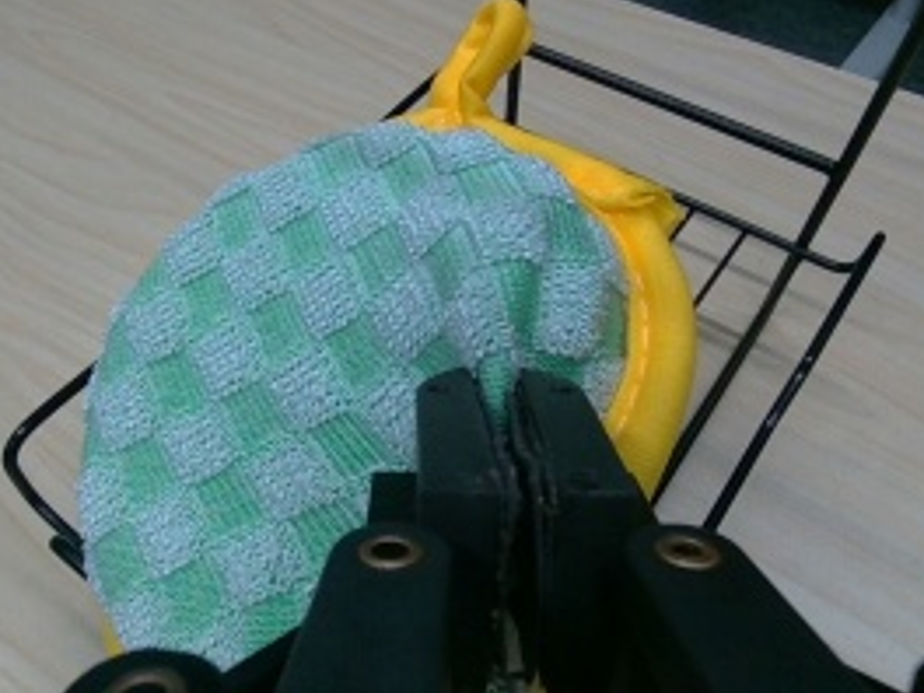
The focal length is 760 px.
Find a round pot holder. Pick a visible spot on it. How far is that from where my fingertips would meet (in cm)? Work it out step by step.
Where the fingertips would meet: pixel (486, 428), depth ~ 11.2 cm
Round pot holder: pixel (439, 246), depth ~ 12.2 cm
Ahead = object depth - fingertip depth = 12.2 - 11.2 = 1.0 cm
Right of the fingertips ~ -0.7 cm
Down from the fingertips ~ -2.9 cm
Distance = sqrt(ahead**2 + right**2 + down**2) = sqrt(1.0**2 + (-0.7)**2 + (-2.9)**2) = 3.1 cm
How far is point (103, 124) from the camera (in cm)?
33.6
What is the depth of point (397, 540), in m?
0.073
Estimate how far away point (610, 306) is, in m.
0.125
